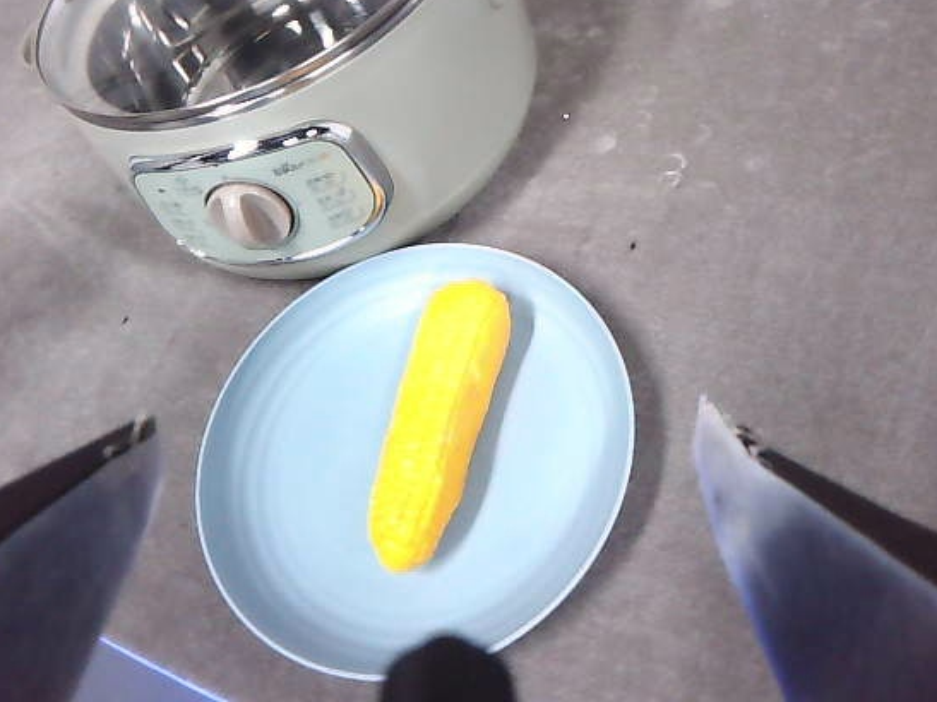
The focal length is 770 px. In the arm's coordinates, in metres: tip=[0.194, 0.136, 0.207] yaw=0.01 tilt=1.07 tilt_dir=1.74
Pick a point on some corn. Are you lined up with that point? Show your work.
Corn: pixel (461, 338)
Where the gripper would land if it went straight down: (580, 689)
Offset right in the picture ≈ -0.032 m
Offset up in the picture ≈ 0.132 m
Picture right, in the arm's axes = (cos(yaw), sin(yaw)) = (cos(0.01), sin(0.01)) = (1.000, 0.010)
Picture up, in the arm's axes = (-sin(yaw), cos(yaw)) = (-0.010, 1.000)
Move = offset right × picture right + offset up × picture up = -0.032 × (1.000, 0.010) + 0.132 × (-0.010, 1.000) = (-0.033, 0.132) m
Target = tip + move = (0.194, 0.136) + (-0.033, 0.132) = (0.161, 0.268) m
Length of the move = √((-0.033)² + 0.132²) = 0.136 m
Lined up (within 0.02 m)? 0.136 ≥ 0.02, so no
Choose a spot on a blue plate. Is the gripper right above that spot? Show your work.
Blue plate: pixel (297, 423)
Where the gripper would land if it went straight down: (580, 689)
Offset right in the picture ≈ -0.124 m
Offset up in the picture ≈ 0.121 m
Picture right, in the arm's axes = (cos(yaw), sin(yaw)) = (cos(0.01), sin(0.01)) = (1.000, 0.010)
Picture up, in the arm's axes = (-sin(yaw), cos(yaw)) = (-0.010, 1.000)
Move = offset right × picture right + offset up × picture up = -0.124 × (1.000, 0.010) + 0.121 × (-0.010, 1.000) = (-0.125, 0.120) m
Target = tip + move = (0.194, 0.136) + (-0.125, 0.120) = (0.069, 0.256) m
Length of the move = √((-0.125)² + 0.120²) = 0.173 m
Lined up (within 0.02 m)? 0.173 ≥ 0.02, so no
